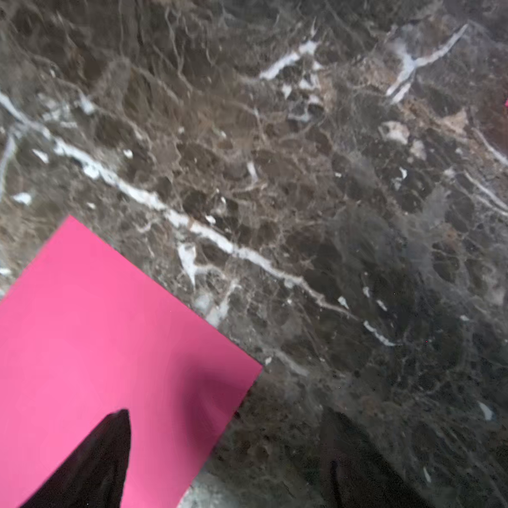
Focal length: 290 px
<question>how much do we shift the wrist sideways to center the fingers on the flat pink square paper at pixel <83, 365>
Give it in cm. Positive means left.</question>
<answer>6.6</answer>
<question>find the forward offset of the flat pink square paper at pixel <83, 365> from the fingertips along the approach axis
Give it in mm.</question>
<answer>36</answer>
